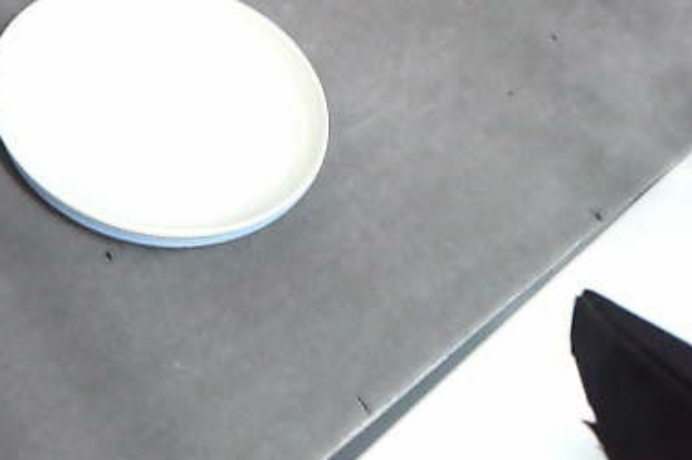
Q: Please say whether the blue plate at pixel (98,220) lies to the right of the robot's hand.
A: No.
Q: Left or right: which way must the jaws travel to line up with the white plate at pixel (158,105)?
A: Should be left.
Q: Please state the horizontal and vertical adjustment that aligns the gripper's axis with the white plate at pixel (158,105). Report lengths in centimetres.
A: Move 6.9 centimetres left and 10.4 centimetres down.
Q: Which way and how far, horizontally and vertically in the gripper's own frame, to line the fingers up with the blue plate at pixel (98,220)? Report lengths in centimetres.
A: Move the gripper 9.4 centimetres left and 14.3 centimetres down.
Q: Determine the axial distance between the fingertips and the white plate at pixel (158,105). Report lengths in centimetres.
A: 38.5 centimetres forward.
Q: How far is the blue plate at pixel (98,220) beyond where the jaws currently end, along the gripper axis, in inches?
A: Approx. 12.0 inches.
